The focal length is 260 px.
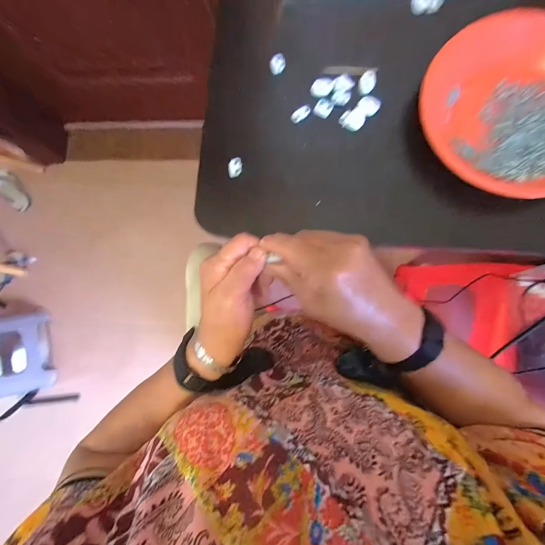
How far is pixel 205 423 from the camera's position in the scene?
0.21 m

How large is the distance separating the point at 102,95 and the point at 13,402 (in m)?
1.34

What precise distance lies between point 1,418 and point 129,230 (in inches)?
34.21

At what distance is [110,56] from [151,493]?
61.58 inches

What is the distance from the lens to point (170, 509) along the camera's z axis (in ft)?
0.54

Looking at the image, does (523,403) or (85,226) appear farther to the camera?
(85,226)

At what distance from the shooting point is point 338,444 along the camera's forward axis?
0.19 m

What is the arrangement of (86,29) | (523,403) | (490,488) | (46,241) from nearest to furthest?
(490,488) → (523,403) → (86,29) → (46,241)

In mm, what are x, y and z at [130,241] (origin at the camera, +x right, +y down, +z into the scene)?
(-693, -149, 1280)

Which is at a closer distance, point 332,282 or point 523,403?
point 332,282

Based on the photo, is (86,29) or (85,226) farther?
(85,226)

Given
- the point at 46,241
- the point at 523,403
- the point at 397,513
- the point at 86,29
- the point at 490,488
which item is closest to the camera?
the point at 397,513

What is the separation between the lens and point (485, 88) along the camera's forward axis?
0.29m

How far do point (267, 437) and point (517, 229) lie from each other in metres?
0.89

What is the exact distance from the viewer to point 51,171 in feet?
3.94

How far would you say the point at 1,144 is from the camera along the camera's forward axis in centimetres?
93.7

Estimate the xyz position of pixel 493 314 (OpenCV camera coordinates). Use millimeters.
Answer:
(457, 87, 543)

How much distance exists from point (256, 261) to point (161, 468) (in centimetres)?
16.6

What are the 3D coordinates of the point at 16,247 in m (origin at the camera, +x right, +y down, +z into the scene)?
(-1.097, -0.105, 1.123)

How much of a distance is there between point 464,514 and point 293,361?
174mm

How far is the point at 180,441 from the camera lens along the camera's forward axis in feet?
0.65

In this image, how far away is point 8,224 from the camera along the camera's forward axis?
43.92 inches

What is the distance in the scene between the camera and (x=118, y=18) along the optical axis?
1.05 m
